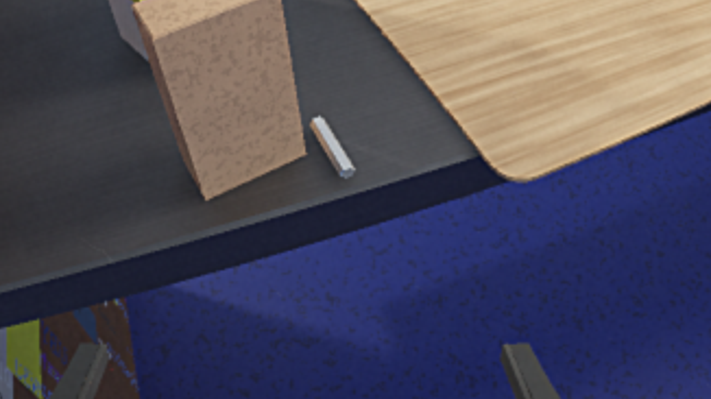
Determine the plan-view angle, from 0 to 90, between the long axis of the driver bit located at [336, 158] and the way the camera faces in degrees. roughly 20°
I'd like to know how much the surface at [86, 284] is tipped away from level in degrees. roughly 90°
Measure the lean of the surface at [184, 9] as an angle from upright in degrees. roughly 90°
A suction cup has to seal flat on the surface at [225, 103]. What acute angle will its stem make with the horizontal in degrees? roughly 0°
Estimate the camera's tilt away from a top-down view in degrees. roughly 40°
